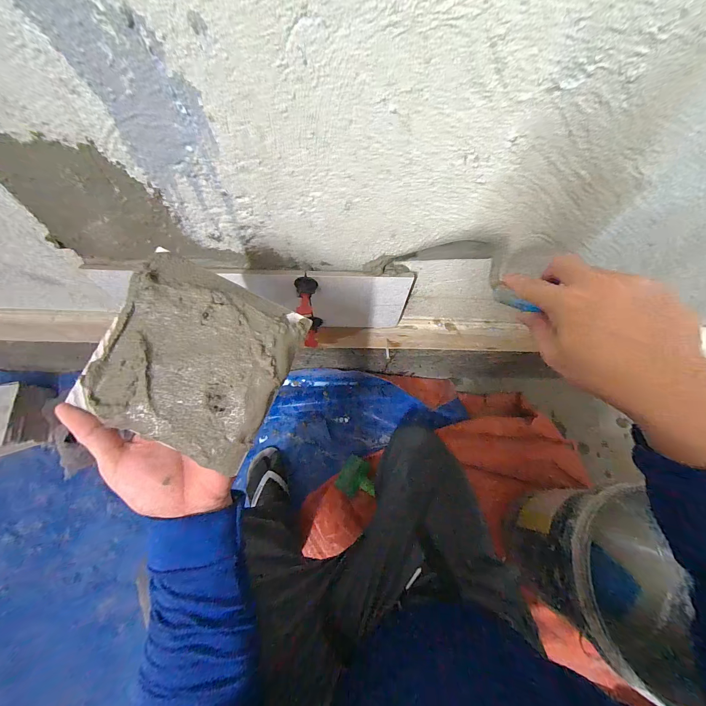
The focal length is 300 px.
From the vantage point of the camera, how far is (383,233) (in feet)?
1.187

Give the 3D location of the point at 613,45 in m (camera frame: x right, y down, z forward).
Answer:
(0.175, -0.206, 0.200)

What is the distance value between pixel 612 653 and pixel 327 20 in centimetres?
82.9

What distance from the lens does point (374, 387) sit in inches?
34.47

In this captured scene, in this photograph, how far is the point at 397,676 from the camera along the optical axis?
38.9 centimetres

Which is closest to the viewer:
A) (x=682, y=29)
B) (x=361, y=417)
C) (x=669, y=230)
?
(x=682, y=29)

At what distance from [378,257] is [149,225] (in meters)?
0.275

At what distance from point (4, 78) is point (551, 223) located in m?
0.502

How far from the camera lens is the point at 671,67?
20.9cm

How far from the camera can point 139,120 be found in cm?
24.3

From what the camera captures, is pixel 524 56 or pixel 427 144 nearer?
pixel 524 56

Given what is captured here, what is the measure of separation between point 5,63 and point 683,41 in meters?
0.462

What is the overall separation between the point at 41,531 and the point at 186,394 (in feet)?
3.127

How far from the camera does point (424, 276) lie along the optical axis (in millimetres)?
440

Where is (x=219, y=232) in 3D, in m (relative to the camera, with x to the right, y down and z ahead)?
(-0.161, -0.146, 0.361)

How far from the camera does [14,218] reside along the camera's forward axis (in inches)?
13.58

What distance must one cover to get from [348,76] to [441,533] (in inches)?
23.87

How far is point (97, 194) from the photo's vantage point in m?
0.309

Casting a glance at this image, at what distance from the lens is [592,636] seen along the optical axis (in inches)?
18.79

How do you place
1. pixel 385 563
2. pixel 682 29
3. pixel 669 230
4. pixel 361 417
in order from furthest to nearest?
pixel 361 417
pixel 385 563
pixel 669 230
pixel 682 29

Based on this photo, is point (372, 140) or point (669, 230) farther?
point (669, 230)

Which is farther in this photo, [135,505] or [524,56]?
[135,505]

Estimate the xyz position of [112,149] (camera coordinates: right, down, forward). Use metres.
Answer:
(-0.215, -0.182, 0.266)
